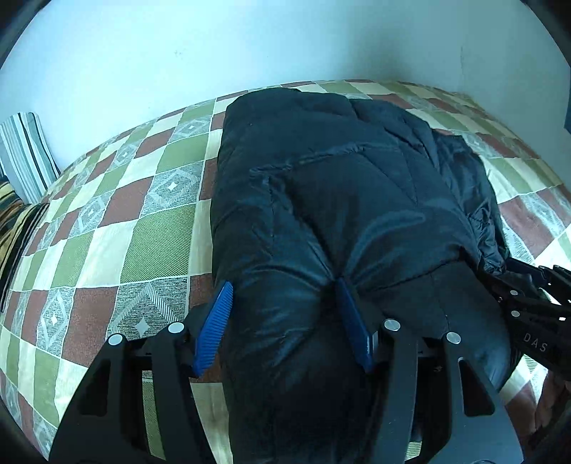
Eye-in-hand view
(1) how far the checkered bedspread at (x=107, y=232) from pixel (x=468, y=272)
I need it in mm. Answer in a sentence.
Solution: The direct distance between the checkered bedspread at (x=107, y=232) and pixel (x=468, y=272) works out to 396 mm.
